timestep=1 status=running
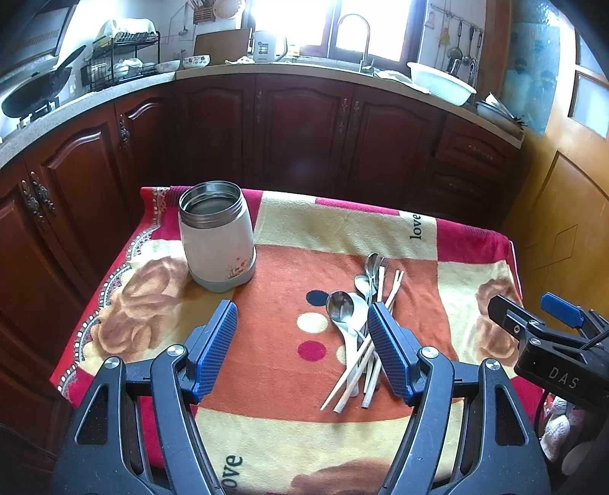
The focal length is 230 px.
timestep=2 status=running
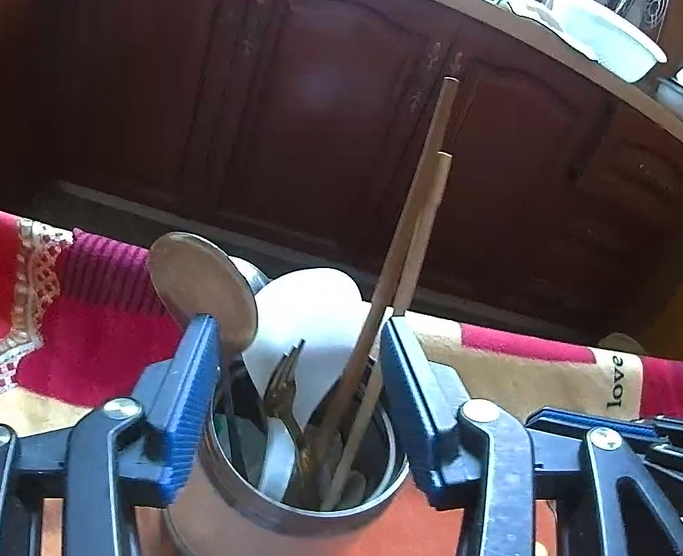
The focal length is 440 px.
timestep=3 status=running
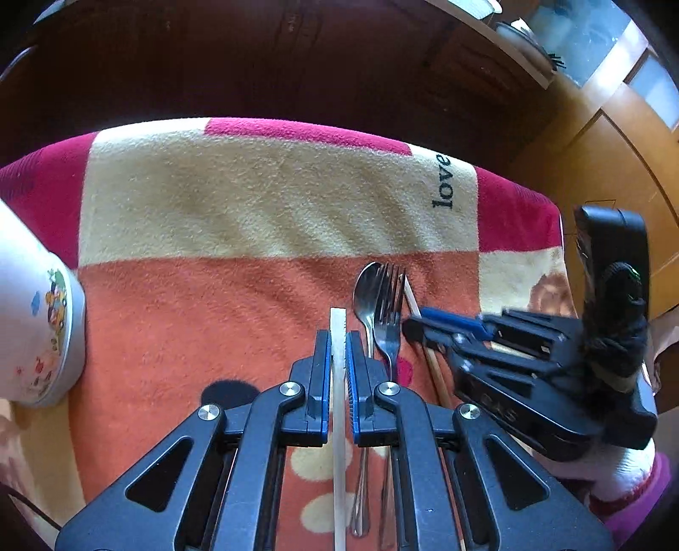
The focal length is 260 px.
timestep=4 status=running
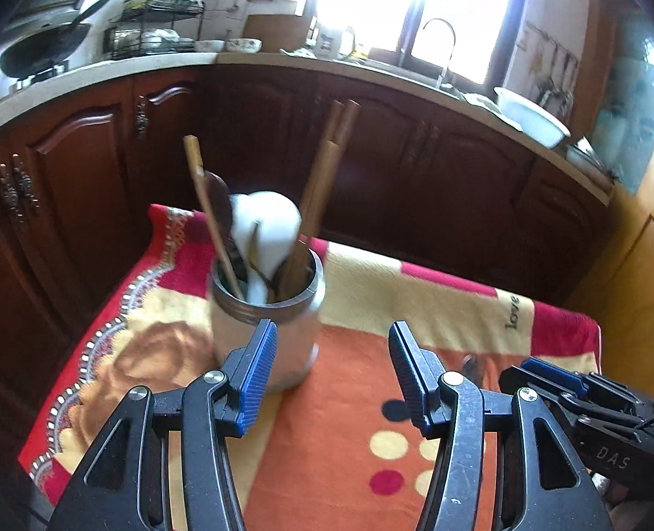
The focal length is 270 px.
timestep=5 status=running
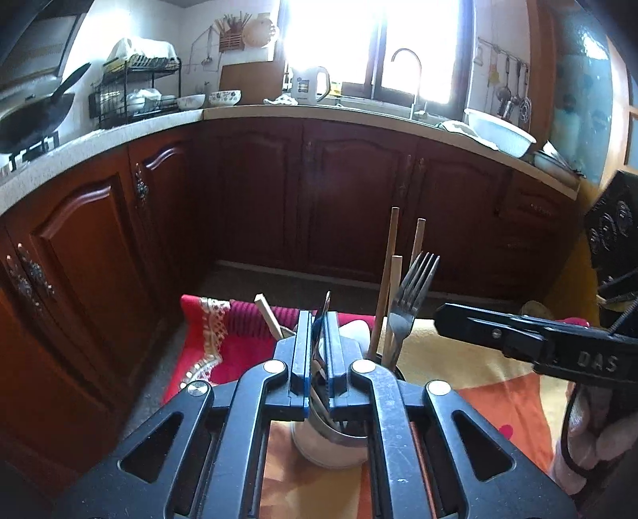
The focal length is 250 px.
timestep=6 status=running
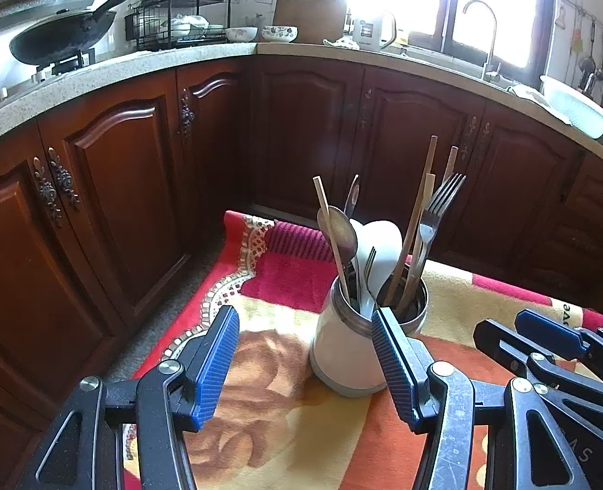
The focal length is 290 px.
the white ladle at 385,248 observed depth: 24 centimetres.
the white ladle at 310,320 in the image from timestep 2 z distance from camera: 16 centimetres.
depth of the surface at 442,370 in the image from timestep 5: 29 centimetres.
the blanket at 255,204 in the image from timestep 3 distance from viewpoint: 16 centimetres.
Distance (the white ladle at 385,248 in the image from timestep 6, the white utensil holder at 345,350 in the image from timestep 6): 9 centimetres.
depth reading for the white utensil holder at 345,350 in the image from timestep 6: 23 centimetres.
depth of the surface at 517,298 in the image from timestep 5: 100 centimetres.
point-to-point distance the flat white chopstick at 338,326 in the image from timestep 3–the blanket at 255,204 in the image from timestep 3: 9 centimetres.
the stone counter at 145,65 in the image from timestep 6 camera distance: 48 centimetres.
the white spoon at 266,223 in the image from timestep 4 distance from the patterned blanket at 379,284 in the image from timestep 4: 18 centimetres.
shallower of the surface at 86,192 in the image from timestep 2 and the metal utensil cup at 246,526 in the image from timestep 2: The metal utensil cup at 246,526 in the image from timestep 2.
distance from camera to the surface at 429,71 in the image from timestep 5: 98 centimetres.
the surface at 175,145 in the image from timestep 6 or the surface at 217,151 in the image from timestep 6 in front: The surface at 175,145 in the image from timestep 6.
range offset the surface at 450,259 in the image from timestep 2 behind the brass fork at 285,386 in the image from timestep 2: 94 centimetres.
